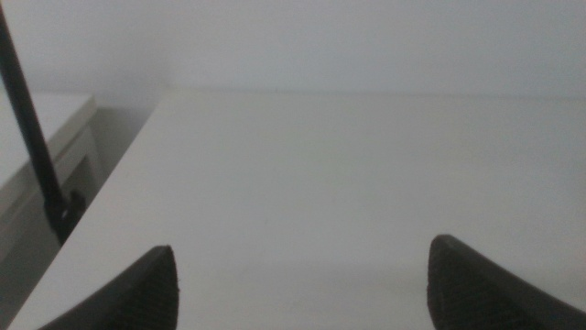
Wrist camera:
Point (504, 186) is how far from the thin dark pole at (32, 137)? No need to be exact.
49 cm.
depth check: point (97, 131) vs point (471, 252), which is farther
Point (97, 131).
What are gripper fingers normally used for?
They are used for grasping and holding objects.
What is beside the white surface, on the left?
A thin dark pole
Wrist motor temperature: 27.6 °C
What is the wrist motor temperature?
The wrist motor temperature is 27.6 °C.
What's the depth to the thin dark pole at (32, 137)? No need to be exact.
43 cm.
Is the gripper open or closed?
The gripper is open.
